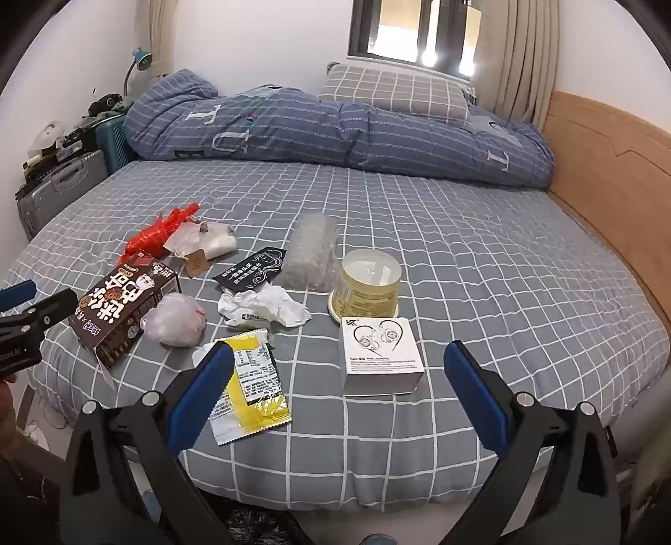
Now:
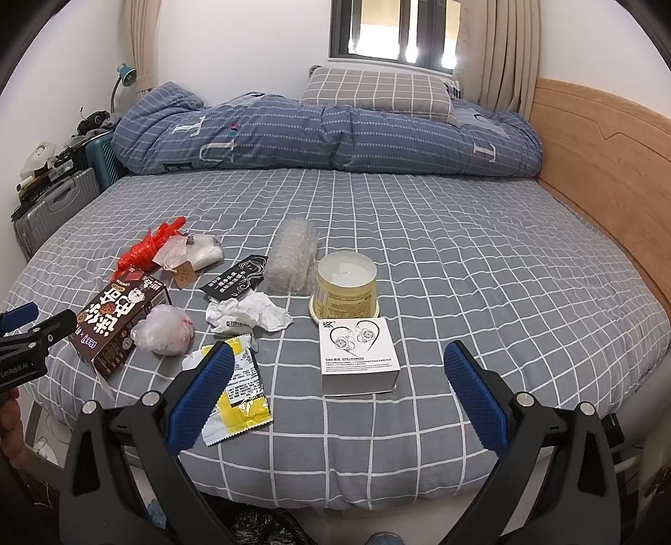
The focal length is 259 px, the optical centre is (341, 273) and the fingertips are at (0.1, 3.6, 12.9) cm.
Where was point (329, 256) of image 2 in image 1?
[352, 253]
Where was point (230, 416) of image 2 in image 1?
[246, 415]
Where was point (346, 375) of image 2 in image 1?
[371, 375]
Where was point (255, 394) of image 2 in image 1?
[273, 392]
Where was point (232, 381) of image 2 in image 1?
[248, 378]
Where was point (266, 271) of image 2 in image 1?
[285, 264]
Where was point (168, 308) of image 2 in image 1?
[181, 297]
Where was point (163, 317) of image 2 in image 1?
[176, 306]
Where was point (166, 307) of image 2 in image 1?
[178, 296]
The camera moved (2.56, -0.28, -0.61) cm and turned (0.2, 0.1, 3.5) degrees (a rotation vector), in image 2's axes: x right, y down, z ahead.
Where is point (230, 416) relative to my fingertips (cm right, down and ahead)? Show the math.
In image 1: (246, 415)
Lens distortion: too large to triangulate
Estimated depth ≈ 18.9 cm
Right of the camera ≈ -9.9 cm
Down from the camera ≈ 12.8 cm
From the fingertips = (right, down, depth) - fingertips = (-9.9, 12.8, 18.9) - (0.1, 3.6, 12.9) = (-10.0, 9.2, 6.0) cm
Between the fingers? no
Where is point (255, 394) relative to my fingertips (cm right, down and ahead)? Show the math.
In image 1: (273, 392)
Lens distortion: too large to triangulate
Estimated depth ≈ 20.6 cm
Right of the camera ≈ -7.8 cm
Down from the camera ≈ 11.0 cm
From the fingertips = (right, down, depth) - fingertips = (-7.8, 11.0, 20.6) - (0.1, 3.6, 12.9) = (-7.9, 7.4, 7.7) cm
Between the fingers? no
